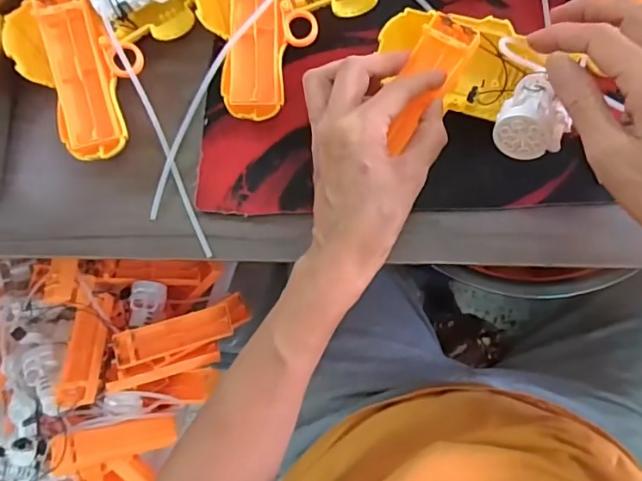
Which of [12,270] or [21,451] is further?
[12,270]

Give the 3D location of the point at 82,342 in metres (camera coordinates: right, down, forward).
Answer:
(-0.234, 0.100, 0.541)

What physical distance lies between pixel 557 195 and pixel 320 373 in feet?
0.862

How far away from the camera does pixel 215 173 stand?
1.206ft

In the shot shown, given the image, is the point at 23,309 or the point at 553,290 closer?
the point at 553,290

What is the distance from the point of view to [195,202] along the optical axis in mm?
368

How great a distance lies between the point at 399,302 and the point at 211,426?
0.268 metres

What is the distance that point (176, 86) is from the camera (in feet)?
1.272

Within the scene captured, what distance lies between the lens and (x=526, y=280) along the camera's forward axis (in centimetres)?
50.0

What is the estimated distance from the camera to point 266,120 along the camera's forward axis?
1.164ft

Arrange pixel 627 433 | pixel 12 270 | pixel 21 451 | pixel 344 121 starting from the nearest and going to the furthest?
pixel 344 121 < pixel 627 433 < pixel 21 451 < pixel 12 270

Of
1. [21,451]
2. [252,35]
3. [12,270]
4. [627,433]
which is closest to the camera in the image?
[252,35]

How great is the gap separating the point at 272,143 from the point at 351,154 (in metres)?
0.108

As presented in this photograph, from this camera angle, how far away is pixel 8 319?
0.591 m

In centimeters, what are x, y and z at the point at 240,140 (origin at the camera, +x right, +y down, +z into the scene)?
(-5.5, -7.2, 36.6)

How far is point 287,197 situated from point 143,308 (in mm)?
279

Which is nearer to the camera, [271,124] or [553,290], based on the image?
[271,124]

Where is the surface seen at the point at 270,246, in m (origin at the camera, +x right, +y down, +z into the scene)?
(-0.033, 0.003, 0.355)

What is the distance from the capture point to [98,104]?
0.368 m

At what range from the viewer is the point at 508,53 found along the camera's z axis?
0.305 meters

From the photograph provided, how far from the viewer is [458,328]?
0.542 metres

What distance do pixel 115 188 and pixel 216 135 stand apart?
0.085 m

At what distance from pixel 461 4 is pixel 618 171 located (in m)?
0.189
